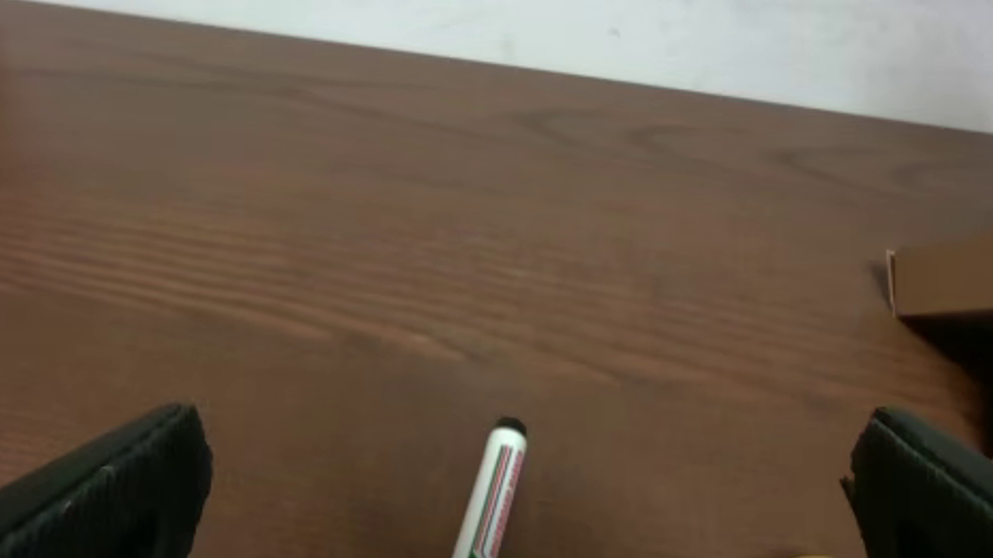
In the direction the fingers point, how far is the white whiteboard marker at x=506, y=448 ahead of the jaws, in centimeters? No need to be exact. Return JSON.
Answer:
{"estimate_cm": 13}
